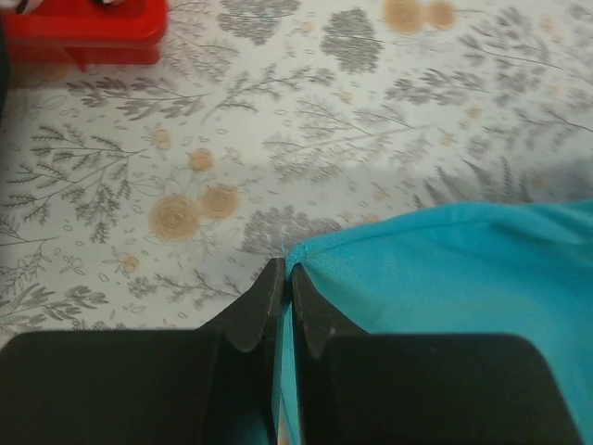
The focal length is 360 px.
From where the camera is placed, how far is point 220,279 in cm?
31.4

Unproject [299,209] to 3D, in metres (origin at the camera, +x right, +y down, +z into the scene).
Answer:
(0.009, -0.015, 0.326)

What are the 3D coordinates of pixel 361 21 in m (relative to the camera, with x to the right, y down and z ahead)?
(0.068, -0.192, 0.338)

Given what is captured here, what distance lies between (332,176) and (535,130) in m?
0.22

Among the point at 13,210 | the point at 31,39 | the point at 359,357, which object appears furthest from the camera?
the point at 13,210

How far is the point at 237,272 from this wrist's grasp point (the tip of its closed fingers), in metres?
0.17

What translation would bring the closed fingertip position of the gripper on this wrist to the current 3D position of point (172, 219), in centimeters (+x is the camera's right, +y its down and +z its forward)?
(-9.7, -2.4, 15.9)

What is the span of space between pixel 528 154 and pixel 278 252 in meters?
0.28

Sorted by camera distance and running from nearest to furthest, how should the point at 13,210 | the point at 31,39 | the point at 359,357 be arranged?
the point at 359,357, the point at 31,39, the point at 13,210

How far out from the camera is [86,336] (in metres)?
0.03

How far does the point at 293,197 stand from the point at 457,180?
0.538ft

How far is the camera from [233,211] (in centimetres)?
31.7

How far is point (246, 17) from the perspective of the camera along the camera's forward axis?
32.1cm

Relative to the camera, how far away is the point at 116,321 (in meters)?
0.30

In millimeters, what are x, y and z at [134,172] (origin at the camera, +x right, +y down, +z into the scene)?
(-129, -44, 303)

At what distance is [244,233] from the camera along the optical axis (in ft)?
1.04

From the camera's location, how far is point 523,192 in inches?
14.38

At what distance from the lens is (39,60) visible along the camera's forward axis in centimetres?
28.8

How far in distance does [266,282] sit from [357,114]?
26.2 cm

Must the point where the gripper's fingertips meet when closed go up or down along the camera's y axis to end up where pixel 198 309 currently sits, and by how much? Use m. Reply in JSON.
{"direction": "down", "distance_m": 0.053}

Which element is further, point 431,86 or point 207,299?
point 431,86

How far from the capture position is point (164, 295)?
1.005ft

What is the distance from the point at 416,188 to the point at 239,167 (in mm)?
168

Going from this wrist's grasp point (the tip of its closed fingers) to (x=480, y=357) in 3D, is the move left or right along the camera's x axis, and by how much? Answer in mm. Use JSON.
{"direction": "right", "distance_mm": 18}

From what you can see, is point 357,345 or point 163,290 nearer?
point 357,345

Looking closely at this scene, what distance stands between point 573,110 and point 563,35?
79mm

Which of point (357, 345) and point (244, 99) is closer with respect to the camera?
point (357, 345)
